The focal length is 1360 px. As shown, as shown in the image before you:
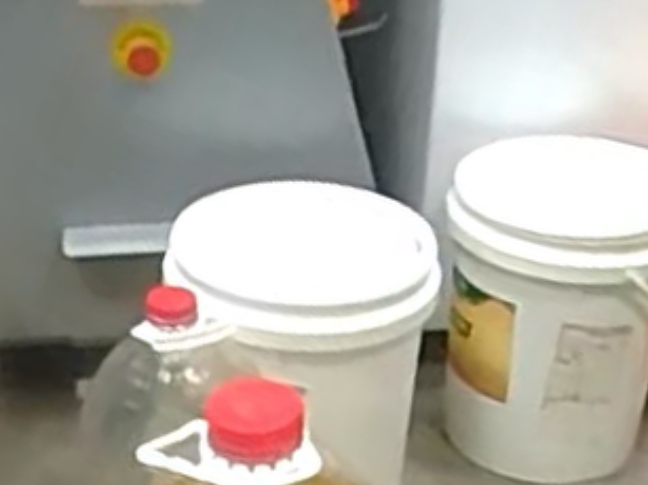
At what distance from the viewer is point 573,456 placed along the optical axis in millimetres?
1674

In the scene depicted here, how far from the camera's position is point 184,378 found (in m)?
1.334

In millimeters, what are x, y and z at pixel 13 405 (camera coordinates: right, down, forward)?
(-411, 216, 1789)

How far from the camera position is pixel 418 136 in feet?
5.562

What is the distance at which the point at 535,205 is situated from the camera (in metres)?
1.599

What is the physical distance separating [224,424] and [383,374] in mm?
444

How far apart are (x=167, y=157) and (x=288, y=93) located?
0.160 meters

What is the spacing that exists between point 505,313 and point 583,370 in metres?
0.116

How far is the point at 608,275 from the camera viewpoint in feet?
5.113

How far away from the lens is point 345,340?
4.619 feet

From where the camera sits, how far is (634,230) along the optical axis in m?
1.554

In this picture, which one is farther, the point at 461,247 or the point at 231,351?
the point at 461,247

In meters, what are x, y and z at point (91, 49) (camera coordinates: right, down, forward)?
(-0.268, -0.222, 1.591)

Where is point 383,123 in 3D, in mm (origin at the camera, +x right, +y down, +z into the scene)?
(74, -149, 1729)

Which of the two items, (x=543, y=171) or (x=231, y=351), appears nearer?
(x=231, y=351)

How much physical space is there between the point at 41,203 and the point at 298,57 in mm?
368

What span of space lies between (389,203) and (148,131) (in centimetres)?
29.5

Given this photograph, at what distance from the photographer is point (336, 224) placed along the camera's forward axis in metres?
1.589

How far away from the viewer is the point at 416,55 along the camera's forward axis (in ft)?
5.569

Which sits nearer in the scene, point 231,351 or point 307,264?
point 231,351

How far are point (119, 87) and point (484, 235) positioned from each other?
1.499ft
